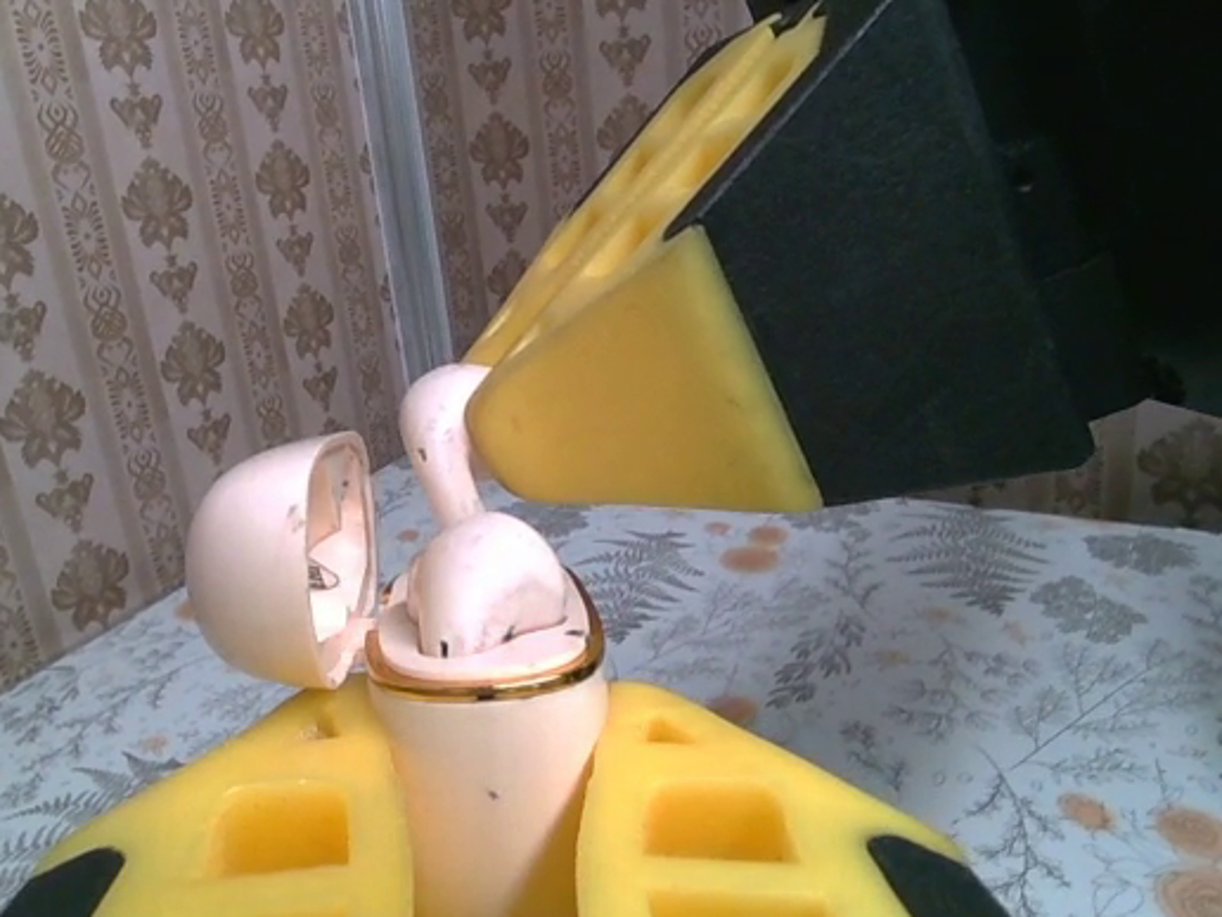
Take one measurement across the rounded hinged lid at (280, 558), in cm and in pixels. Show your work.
Actual size ≈ 2.1 cm
Opposite edges: (280, 446), (280, 681)
Size in pixels = 681 − 446 = 235 px
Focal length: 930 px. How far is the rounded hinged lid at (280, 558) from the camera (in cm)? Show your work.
Depth = focal length × actual size ÷ size in pixels = 930 × 2.1 ÷ 235 = 8.3 cm
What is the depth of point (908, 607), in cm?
57.8
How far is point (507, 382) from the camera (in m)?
0.108
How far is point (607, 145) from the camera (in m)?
0.838
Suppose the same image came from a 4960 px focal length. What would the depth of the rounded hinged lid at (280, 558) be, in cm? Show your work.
Depth = focal length × actual size ÷ size in pixels = 4960 × 2.1 ÷ 235 = 44.3 cm
